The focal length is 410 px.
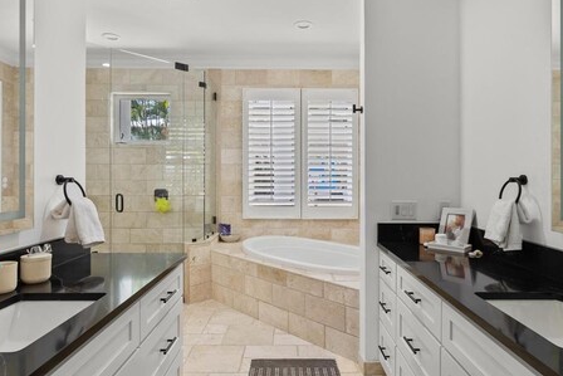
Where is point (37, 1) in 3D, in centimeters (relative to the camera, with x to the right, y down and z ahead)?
(-108, -82, 183)

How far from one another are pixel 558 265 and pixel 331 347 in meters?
1.82

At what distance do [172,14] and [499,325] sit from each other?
347 centimetres

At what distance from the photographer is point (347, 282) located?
3104 millimetres

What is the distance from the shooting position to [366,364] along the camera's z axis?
2.66 meters

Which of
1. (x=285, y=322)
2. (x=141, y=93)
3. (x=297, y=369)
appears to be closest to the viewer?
(x=297, y=369)

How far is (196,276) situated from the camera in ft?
14.2

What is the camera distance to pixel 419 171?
2633 millimetres

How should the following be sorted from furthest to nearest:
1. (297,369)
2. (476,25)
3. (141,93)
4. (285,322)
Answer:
1. (141,93)
2. (285,322)
3. (297,369)
4. (476,25)

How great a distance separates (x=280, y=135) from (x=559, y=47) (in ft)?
11.1

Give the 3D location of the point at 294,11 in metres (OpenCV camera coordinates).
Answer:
(0.12, -1.51, 3.51)

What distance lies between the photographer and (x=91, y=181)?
4.35 m

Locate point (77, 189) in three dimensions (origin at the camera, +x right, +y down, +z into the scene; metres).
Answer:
(-1.04, 0.01, 2.13)

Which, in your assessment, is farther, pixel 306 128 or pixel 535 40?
pixel 306 128

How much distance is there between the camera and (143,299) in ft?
5.43

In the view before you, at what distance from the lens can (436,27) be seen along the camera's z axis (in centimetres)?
261

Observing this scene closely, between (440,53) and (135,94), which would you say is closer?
(440,53)

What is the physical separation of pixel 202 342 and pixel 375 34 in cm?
262

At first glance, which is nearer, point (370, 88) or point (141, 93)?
point (370, 88)

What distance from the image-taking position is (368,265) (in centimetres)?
264

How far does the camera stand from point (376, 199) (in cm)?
262

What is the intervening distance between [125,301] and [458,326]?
115 centimetres

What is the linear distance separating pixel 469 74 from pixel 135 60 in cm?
319
